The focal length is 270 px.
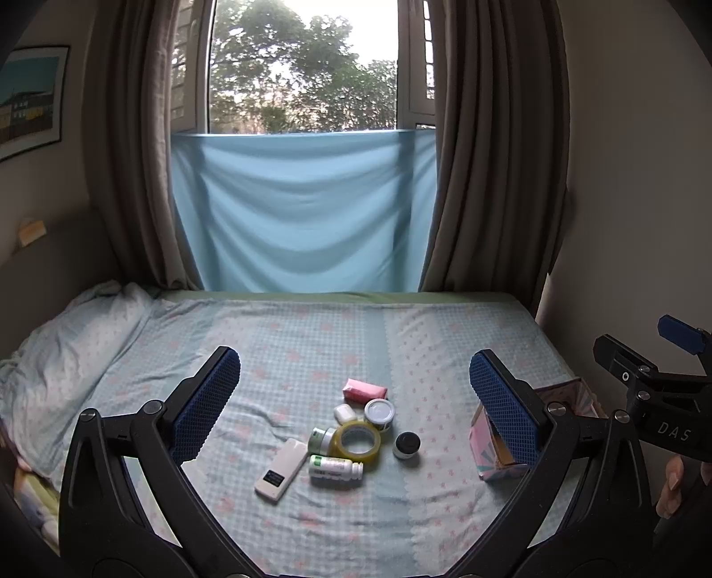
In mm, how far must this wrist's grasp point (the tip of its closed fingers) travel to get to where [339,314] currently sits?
818

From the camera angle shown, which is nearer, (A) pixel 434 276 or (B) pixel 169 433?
(B) pixel 169 433

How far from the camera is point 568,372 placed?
2.096ft

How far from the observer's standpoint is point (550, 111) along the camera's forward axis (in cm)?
71.9

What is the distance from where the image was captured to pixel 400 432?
55.2cm

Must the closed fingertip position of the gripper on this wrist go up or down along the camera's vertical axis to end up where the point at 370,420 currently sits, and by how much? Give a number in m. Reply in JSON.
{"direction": "down", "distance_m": 0.288}

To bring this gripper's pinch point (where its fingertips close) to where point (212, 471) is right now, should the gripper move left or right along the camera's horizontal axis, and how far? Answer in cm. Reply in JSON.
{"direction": "left", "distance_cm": 31.3}

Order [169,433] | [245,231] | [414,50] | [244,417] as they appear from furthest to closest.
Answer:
[245,231] → [414,50] → [244,417] → [169,433]

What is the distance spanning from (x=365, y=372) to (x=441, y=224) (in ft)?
1.953

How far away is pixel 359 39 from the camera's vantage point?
847 mm

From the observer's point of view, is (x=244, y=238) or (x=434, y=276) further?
(x=244, y=238)

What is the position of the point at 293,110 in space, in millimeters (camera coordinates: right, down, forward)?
(-263, -676, 986)

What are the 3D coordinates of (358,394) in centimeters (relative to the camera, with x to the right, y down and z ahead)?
(0.4, 29.6, 62.0)

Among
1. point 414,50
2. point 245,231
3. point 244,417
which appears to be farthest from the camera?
point 245,231

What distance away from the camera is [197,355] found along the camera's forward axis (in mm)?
733

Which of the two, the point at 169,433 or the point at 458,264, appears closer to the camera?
the point at 169,433

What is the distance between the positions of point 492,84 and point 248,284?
1.379 metres

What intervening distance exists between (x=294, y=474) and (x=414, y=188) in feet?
3.571

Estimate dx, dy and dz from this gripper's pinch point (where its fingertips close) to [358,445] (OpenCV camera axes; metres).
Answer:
(0.003, 0.351, 0.395)

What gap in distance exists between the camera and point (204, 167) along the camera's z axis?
1.033 m

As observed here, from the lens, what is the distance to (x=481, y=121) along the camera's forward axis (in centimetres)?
77.7

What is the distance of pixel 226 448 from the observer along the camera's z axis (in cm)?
47.8

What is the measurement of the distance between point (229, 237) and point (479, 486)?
4.299 ft

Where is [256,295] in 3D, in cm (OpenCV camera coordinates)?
(-39.4, 9.2, 102.4)

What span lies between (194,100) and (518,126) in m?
1.354

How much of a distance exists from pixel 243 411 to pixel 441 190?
37.10 inches

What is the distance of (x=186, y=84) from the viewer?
84.6cm
